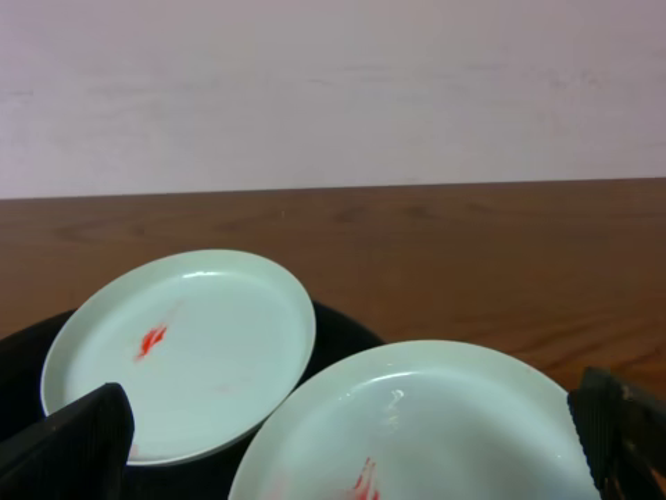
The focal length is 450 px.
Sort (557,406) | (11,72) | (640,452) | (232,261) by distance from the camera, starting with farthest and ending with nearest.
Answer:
(11,72) → (232,261) → (557,406) → (640,452)

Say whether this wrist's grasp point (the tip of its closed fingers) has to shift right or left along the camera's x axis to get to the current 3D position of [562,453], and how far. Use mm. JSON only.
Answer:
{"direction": "right", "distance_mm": 114}

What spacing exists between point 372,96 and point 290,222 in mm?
192

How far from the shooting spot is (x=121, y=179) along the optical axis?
0.619 m

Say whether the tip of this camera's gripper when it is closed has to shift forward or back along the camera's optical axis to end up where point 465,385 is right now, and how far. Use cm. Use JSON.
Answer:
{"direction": "forward", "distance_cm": 17.5}

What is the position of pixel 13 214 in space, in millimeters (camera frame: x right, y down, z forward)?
(-416, -46, 587)

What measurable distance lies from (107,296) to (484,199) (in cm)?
45.6

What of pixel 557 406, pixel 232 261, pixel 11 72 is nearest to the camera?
pixel 557 406

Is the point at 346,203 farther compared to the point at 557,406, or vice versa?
the point at 346,203

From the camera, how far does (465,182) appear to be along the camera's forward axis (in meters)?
0.633

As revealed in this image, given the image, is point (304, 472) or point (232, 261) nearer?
point (304, 472)

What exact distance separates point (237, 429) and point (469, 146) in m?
0.483

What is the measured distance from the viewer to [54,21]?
0.518 meters

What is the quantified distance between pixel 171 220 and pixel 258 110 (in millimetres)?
176

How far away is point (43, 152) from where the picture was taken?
0.597m

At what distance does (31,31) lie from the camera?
523 millimetres

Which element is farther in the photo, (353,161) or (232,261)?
(353,161)

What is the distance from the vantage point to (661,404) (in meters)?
0.073

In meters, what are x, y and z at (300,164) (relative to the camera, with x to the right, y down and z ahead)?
(-0.044, -0.116, 0.612)

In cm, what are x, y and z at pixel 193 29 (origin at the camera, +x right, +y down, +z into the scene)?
(-16.2, -25.7, 52.4)

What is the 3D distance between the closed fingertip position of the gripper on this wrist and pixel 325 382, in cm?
19.1

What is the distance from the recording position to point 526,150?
610 mm

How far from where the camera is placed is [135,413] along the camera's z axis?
0.284m

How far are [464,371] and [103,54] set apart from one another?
0.538 metres

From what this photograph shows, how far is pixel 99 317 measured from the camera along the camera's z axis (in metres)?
0.340

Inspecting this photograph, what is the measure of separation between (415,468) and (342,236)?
302 millimetres

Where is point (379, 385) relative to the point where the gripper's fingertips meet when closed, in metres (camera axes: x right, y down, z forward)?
(0.028, 0.051, 0.188)
